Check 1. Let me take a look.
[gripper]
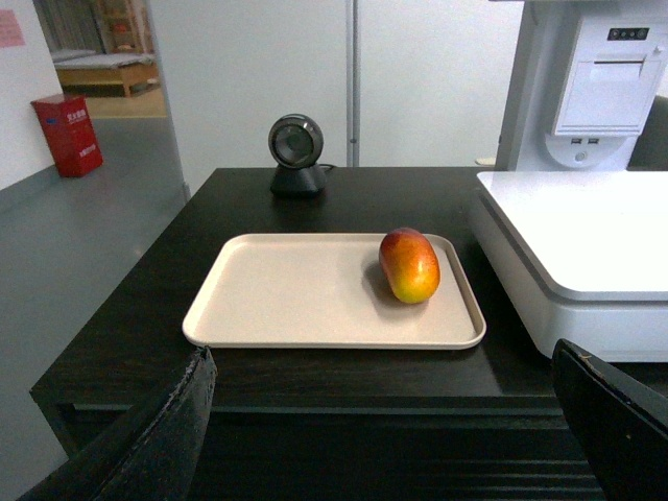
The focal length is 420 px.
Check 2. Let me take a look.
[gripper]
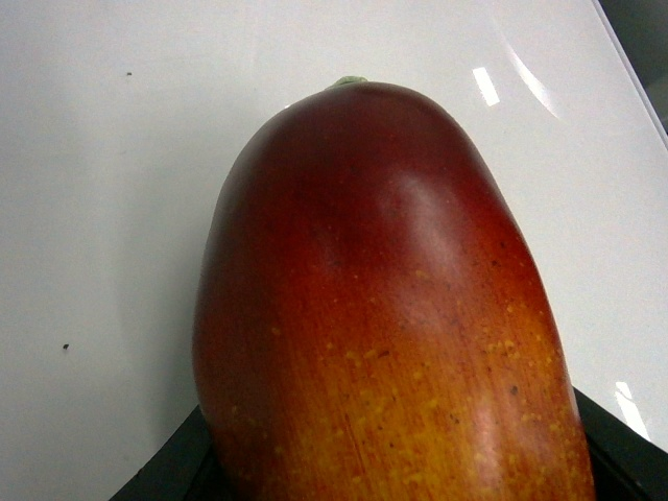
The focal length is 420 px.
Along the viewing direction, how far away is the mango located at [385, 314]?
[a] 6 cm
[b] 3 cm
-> a
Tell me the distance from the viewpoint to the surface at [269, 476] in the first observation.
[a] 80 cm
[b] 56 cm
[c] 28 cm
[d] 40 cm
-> d
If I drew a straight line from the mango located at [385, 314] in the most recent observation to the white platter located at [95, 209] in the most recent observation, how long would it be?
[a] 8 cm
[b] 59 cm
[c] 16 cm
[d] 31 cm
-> a
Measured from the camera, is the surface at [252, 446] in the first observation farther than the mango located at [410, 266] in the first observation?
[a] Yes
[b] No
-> b
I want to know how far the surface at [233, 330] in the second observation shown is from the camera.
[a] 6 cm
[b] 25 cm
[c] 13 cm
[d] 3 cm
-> a
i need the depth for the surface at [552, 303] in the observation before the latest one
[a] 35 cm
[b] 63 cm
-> a
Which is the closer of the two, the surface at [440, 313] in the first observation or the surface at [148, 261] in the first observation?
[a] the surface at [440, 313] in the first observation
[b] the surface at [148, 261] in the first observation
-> a
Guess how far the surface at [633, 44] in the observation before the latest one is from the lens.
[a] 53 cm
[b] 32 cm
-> a
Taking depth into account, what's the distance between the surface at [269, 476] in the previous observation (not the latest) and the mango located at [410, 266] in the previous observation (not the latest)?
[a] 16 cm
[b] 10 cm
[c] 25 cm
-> c
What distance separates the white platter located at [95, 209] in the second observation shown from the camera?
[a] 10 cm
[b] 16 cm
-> a
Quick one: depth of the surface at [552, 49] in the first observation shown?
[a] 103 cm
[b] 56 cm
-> b
